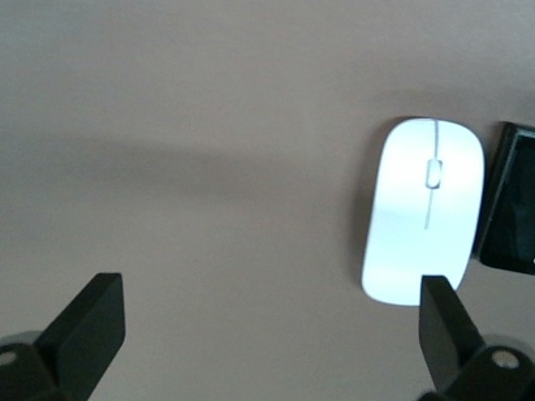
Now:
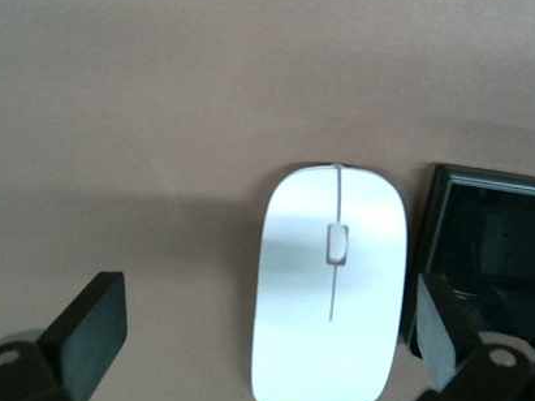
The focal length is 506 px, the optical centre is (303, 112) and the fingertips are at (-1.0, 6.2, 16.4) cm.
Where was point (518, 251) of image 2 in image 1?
out of view
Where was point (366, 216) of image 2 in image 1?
[455, 155]
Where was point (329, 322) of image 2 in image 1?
[425, 229]
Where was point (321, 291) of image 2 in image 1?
[420, 207]
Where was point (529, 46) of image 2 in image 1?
out of view
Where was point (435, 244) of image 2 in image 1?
[503, 178]
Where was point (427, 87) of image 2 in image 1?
[502, 65]
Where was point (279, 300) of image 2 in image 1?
[389, 211]
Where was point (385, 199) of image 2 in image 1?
[470, 144]
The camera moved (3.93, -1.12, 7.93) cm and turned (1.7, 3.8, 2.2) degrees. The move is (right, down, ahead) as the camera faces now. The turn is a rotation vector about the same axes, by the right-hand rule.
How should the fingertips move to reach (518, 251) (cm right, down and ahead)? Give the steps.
Same point in image 1: out of view, so can't triangulate
Estimated depth ≈ 20.5 cm
Right of the camera = (x − centre x) × depth ÷ focal length = (518 − 303) × 20.5 ÷ 506 = 8.7 cm
Down from the camera = (y − centre y) × depth ÷ focal length = (251 − 112) × 20.5 ÷ 506 = 5.6 cm
Offset = (right, down, depth) − fingertips = (8.7, 5.6, 20.5) − (-1.0, 6.2, 16.4) = (9.7, -0.6, 4.1) cm
If I closed now, would that point be between the fingertips? no
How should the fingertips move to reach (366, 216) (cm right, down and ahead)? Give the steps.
Same point in image 1: (455, 155)
Lens distortion: small
Without the rotation = (455, 155) rotated by (-1.7, -3.8, -2.2) degrees = (421, 164)
Parallax in x = 421 − 366 = 55 px
Pixels from centre = 421 − 303 = 118 px
Depth = (focal length × move right − pixels from centre × move ahead) ÷ parallax = (506 × 3.93 − 118 × 7.93) ÷ 55 = (1988.58 − 935.74) ÷ 55 = 1052.84 ÷ 55 = 19.1 cm
Right of the camera = (x − centre x) × depth ÷ focal length = (366 − 303) × 19.1 ÷ 506 = 2.4 cm
Down from the camera = (y − centre y) × depth ÷ focal length = (216 − 112) × 19.1 ÷ 506 = 3.9 cm
Offset = (right, down, depth) − fingertips = (2.4, 3.9, 19.1) − (-1.0, 6.2, 16.4) = (3.4, -2.3, 2.7) cm
If I closed now, would that point be between the fingertips? no
